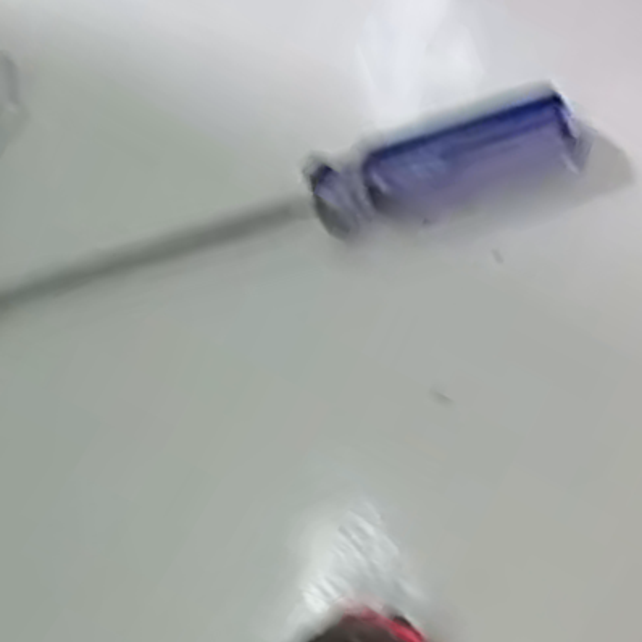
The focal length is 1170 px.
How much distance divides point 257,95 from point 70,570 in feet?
0.339

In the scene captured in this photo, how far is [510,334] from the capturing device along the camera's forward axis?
0.221 m

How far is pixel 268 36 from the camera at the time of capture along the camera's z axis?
26.0cm

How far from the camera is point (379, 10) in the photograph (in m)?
0.255

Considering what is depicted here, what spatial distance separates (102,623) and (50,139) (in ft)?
0.332

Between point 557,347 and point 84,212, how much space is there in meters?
0.098

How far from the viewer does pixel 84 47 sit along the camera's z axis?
265mm

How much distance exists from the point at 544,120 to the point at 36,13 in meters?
0.115

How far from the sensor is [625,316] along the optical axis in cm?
21.7

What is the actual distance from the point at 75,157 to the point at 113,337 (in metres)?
0.041

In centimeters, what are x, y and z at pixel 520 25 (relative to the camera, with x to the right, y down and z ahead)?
(4.2, -6.1, 24.6)

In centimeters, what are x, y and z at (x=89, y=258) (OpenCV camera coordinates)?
(-4.5, -1.2, 24.1)

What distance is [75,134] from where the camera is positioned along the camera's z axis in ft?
0.836

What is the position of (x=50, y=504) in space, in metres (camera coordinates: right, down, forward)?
(-0.050, 0.035, 0.226)

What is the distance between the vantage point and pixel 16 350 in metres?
0.239

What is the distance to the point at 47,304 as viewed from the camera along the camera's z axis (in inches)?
9.47

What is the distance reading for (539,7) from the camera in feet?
0.810

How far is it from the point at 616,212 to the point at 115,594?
0.120 metres
